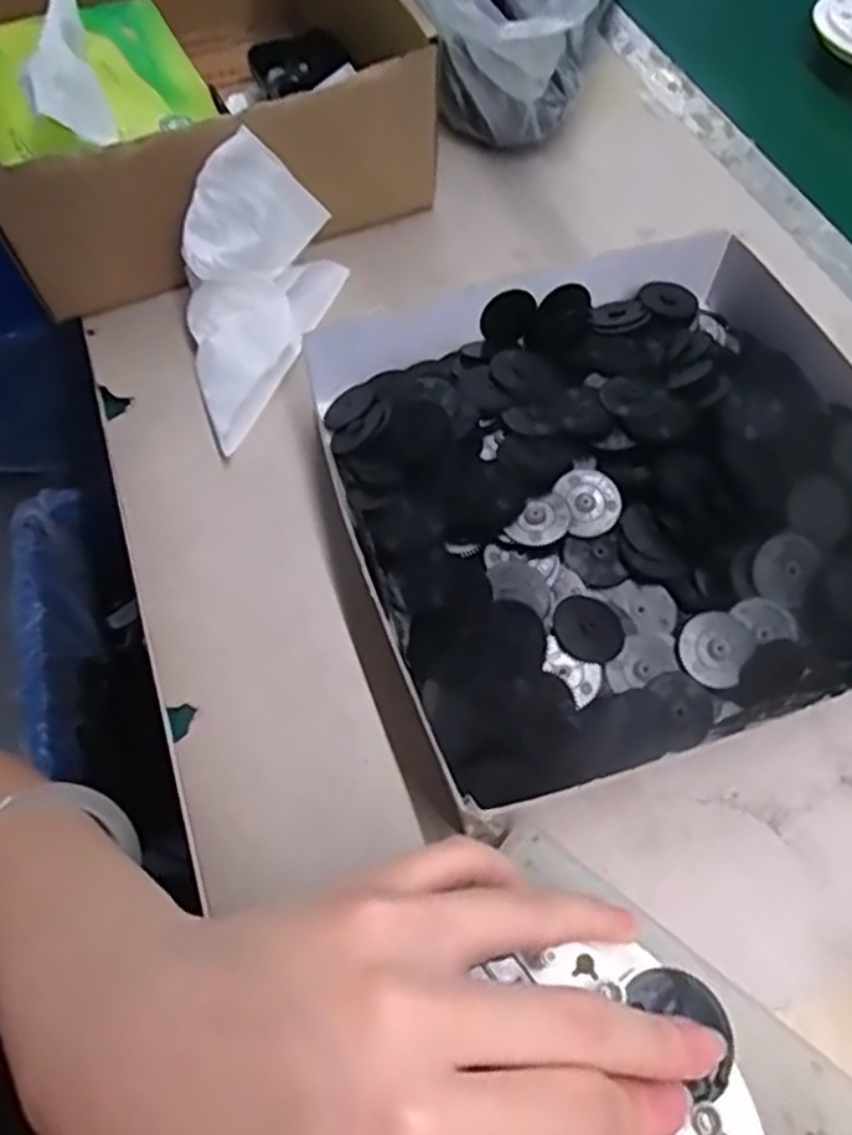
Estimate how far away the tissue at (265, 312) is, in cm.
33.0
